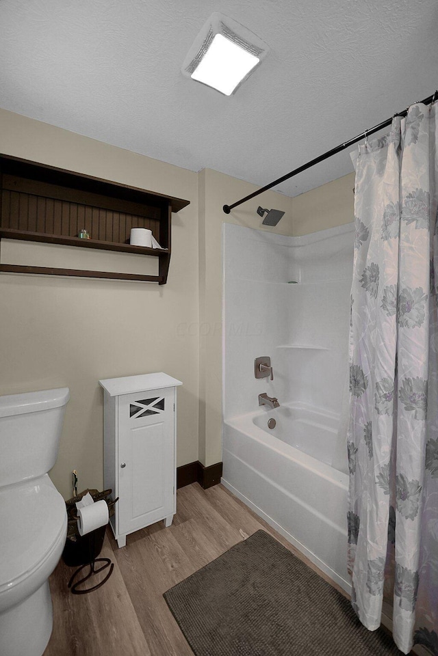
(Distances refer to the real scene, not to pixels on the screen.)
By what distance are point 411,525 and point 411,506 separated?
65 mm

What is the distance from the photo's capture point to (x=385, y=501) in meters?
1.11

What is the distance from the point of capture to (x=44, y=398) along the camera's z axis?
4.99ft

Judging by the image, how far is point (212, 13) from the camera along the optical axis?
3.46ft

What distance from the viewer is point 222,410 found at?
92.3 inches

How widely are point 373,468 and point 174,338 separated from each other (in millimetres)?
1485

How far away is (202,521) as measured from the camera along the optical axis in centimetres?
190

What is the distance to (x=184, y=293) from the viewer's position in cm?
224

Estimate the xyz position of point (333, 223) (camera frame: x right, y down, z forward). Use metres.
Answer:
(0.98, -0.89, 2.49)

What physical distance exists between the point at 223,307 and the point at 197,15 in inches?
63.1

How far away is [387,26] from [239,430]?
2232mm

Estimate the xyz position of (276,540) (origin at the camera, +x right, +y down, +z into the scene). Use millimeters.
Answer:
(341, 1269, 1744)

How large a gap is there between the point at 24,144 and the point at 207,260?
127cm

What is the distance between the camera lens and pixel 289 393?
9.22ft

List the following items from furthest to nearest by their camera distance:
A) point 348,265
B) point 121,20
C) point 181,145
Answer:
point 348,265
point 181,145
point 121,20

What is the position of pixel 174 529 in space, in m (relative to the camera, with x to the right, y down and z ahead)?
(-0.28, 1.27, 1.84)

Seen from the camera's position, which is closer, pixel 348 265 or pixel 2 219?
pixel 2 219

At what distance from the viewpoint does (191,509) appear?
2.02 metres

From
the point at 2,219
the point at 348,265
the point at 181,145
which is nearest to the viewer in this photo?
the point at 2,219

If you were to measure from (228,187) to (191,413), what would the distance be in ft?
5.99

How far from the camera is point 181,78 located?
1.37m

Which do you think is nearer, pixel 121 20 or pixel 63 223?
pixel 121 20

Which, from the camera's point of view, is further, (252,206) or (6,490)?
(252,206)
